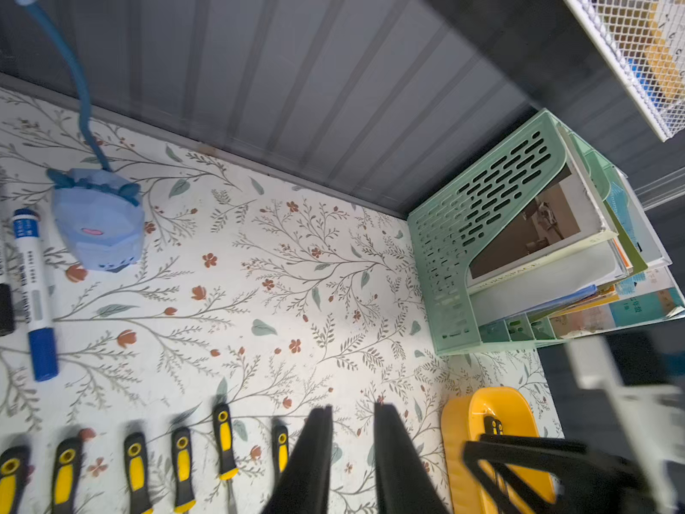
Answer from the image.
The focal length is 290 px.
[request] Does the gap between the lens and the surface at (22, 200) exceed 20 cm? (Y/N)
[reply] Y
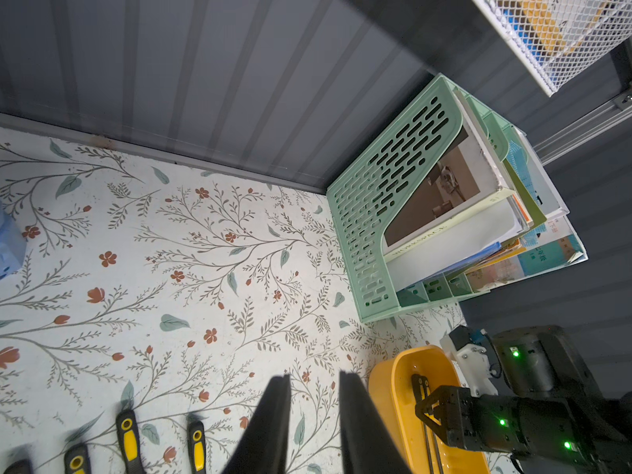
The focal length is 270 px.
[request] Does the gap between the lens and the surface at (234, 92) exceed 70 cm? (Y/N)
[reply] N
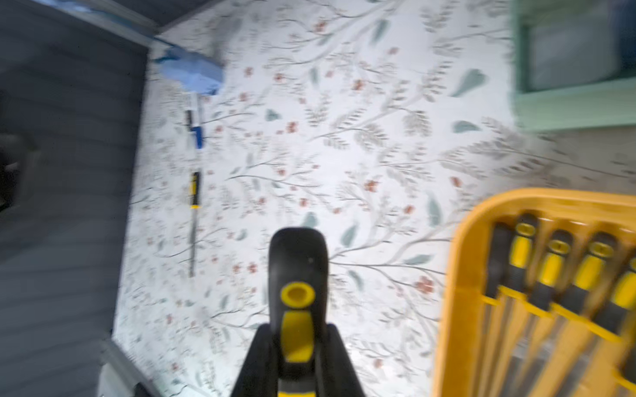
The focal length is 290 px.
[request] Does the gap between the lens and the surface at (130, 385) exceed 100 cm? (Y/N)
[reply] N
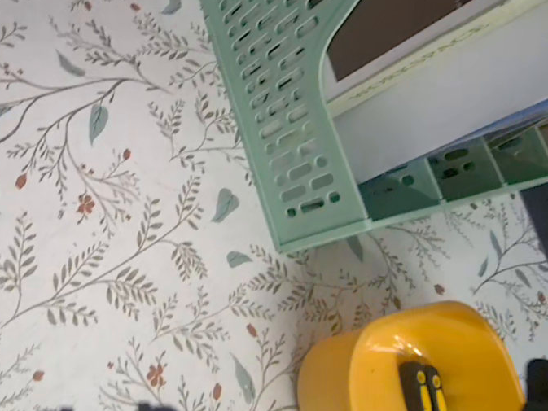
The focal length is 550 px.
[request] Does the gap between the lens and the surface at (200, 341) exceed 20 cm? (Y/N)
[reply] Y
